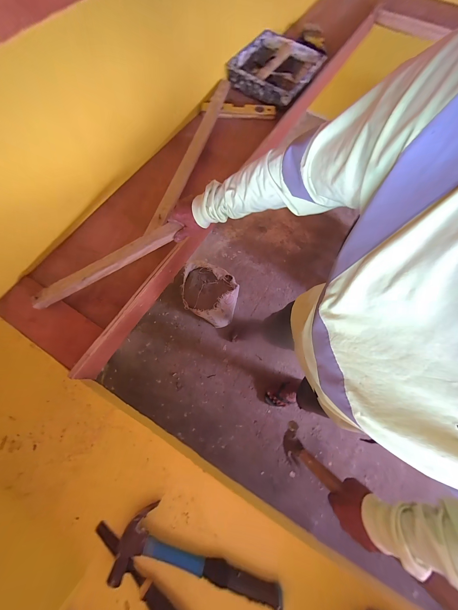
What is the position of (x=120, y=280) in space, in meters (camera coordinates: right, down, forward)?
(-0.304, -0.067, 0.594)

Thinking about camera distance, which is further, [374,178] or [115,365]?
[115,365]

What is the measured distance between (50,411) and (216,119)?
3.534 ft

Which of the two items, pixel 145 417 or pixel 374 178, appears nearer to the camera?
pixel 374 178

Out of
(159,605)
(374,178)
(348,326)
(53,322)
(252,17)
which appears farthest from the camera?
(252,17)

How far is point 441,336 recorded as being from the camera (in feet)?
0.59

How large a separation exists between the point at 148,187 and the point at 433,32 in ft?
5.34

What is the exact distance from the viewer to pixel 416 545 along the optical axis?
0.31 m

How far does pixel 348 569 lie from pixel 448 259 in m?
0.66

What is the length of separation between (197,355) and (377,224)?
115.8 cm

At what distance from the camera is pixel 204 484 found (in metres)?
0.46

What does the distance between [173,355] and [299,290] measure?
0.88 metres

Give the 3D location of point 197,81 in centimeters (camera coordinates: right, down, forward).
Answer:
(-12.8, -91.8, 87.1)

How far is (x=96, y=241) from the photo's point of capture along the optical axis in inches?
24.72

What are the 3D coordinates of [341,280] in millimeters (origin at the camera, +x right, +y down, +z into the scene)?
(152, -33, 288)

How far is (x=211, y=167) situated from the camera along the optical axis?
796 mm

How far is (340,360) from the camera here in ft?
1.00

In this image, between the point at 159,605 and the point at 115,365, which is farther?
the point at 115,365

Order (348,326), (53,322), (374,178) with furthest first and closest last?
(53,322)
(348,326)
(374,178)

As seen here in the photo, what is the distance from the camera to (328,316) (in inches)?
12.31

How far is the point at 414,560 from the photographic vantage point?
1.031 feet

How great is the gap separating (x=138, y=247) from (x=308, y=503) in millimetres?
1355

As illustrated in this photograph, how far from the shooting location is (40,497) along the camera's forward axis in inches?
17.41
